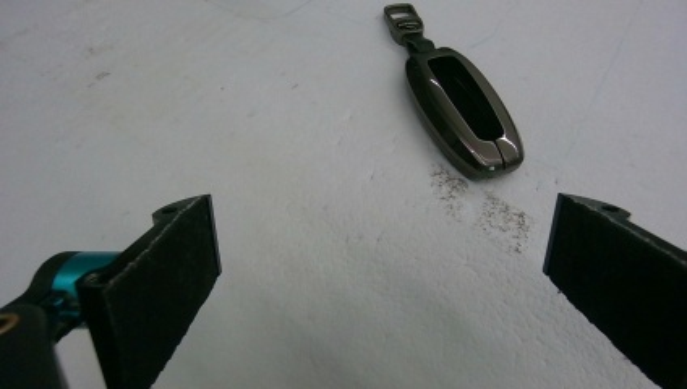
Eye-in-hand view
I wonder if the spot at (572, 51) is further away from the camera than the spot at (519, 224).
Yes.
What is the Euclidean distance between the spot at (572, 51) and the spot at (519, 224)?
My estimate is 137 millimetres.
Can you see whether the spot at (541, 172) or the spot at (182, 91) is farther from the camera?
That would be the spot at (182, 91).
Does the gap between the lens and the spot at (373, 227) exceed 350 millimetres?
No.
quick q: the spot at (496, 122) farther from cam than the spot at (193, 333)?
Yes.
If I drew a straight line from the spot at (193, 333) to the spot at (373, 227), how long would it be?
roughly 83 millimetres
